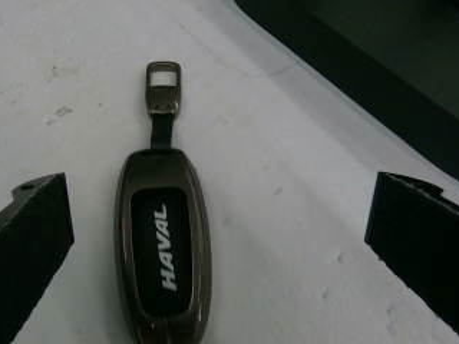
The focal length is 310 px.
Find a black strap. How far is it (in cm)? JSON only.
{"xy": [162, 119], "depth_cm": 17.0}
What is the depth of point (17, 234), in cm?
6.7
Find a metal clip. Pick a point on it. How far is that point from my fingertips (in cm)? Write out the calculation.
Where the fingertips would meet: at (209, 189), depth ~ 11.2 cm
Metal clip: at (162, 91), depth ~ 17.8 cm
Ahead = object depth - fingertip depth = 17.8 - 11.2 = 6.6 cm
Right of the fingertips ~ -2.1 cm
Down from the fingertips ~ -5.3 cm
Distance = sqrt(ahead**2 + right**2 + down**2) = sqrt(6.6**2 + (-2.1)**2 + (-5.3)**2) = 8.7 cm
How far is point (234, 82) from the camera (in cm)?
19.3
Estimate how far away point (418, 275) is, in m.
0.077
